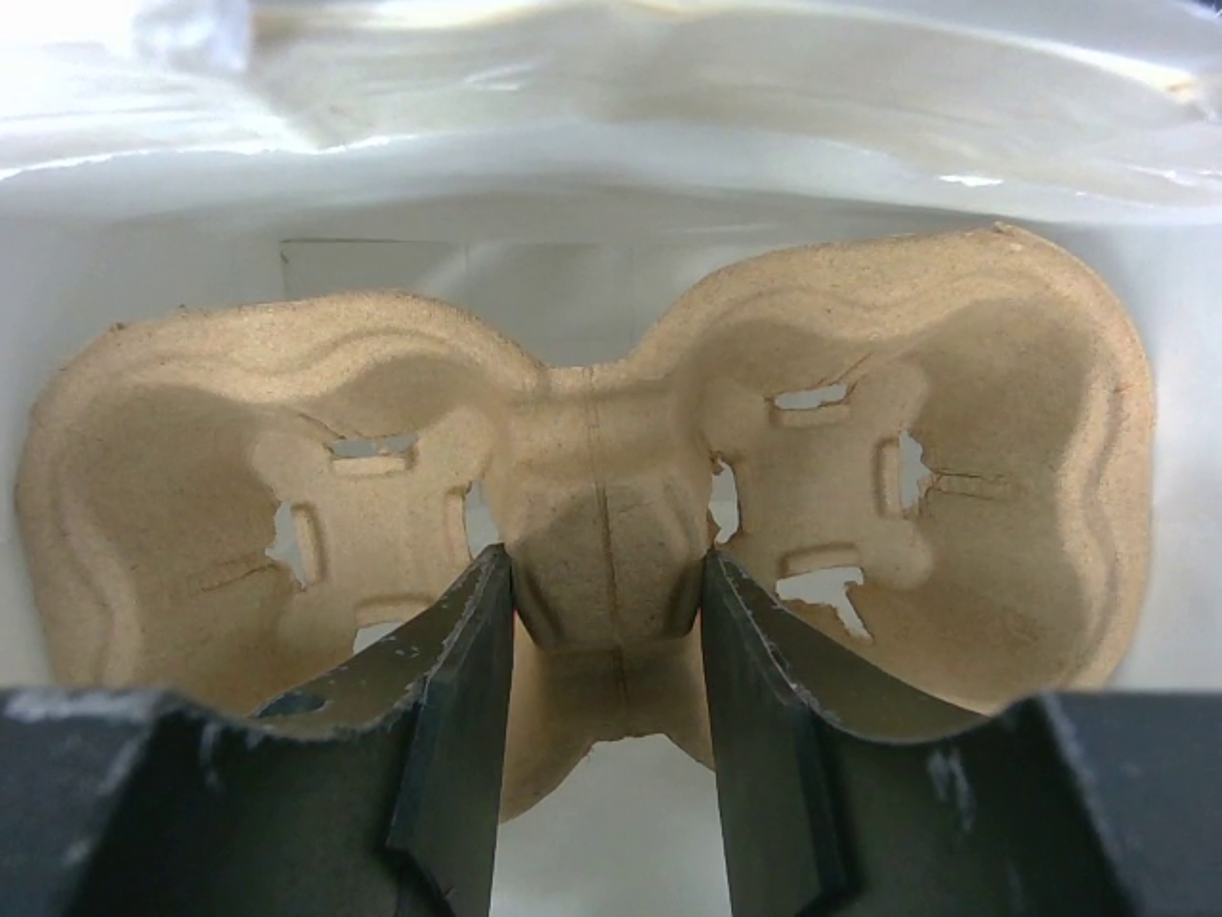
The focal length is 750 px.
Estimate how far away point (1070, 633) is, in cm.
15.0
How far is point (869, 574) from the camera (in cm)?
18.3
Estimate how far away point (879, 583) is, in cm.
18.3
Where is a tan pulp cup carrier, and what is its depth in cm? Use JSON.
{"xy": [982, 344], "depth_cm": 15.1}
